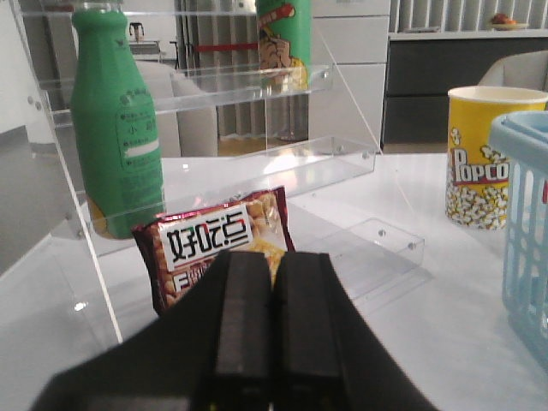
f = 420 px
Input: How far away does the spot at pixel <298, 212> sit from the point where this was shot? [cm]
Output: around 65.8 centimetres
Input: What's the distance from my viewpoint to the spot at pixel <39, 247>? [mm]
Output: around 571 millimetres
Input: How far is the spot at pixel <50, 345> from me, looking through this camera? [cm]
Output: around 39.1 centimetres
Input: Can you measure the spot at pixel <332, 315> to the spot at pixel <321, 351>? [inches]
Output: around 0.5 inches
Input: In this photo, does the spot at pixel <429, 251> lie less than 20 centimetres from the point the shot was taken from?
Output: no
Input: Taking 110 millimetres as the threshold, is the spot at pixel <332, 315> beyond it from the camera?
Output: no
